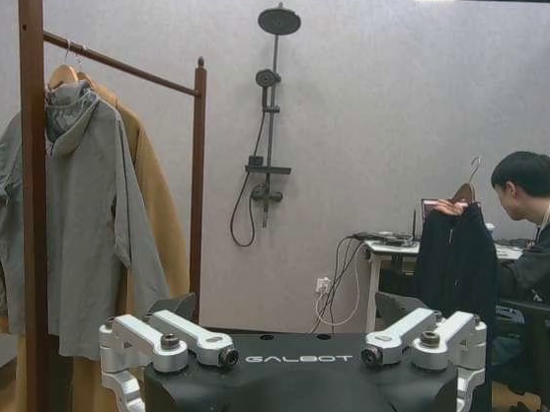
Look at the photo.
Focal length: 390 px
The distance from the rack at (34, 216) to the surface at (548, 209) is 5.6 ft.
Along the camera's viewing axis, the surface at (369, 123) is 7.9 ft out.
In camera coordinates, the surface at (489, 67) has a depth of 7.8 ft.
Seen from the camera, the rack at (34, 216) lies at a depth of 3.1 ft.
The estimated distance from the surface at (409, 45) to the surface at (369, 123) is 1.7 ft.
In the comparison between the surface at (409, 45) and the surface at (89, 143), the closer to the camera is the surface at (89, 143).
The distance between the lens and the surface at (323, 267) is 8.2 ft.
Looking through the camera, the surface at (411, 138) is about 7.9 ft away.
